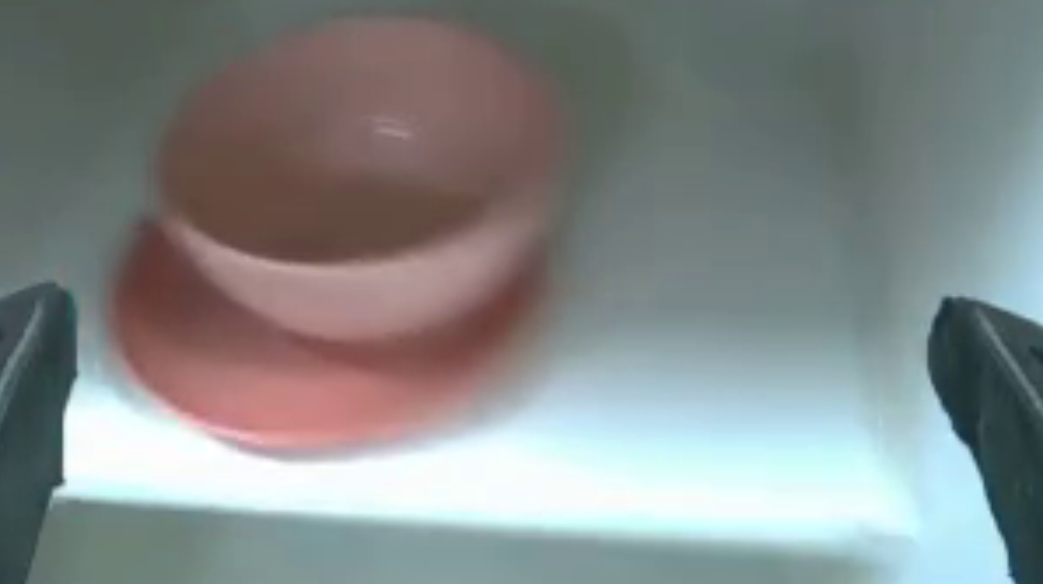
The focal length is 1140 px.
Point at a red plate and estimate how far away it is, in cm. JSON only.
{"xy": [285, 393], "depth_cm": 42.8}
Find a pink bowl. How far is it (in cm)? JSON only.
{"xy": [365, 148], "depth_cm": 47.1}
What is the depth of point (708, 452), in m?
0.41
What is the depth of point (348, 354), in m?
0.43
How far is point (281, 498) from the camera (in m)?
0.42
